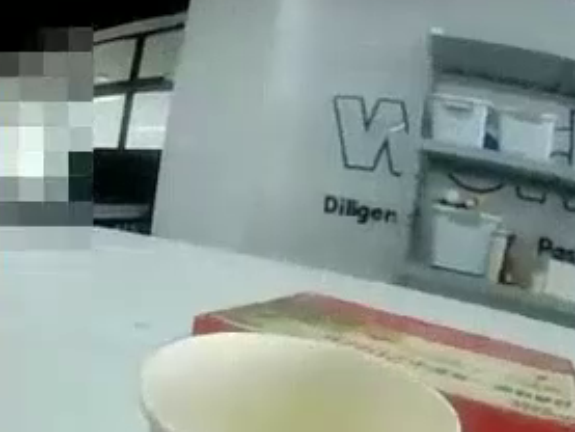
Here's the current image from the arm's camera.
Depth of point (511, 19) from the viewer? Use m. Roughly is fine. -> 2.31
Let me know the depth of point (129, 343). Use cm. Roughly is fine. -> 34
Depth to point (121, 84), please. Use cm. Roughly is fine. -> 401
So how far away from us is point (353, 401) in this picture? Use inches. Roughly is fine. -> 4
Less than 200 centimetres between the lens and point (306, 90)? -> nope
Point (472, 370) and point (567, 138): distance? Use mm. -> 2533
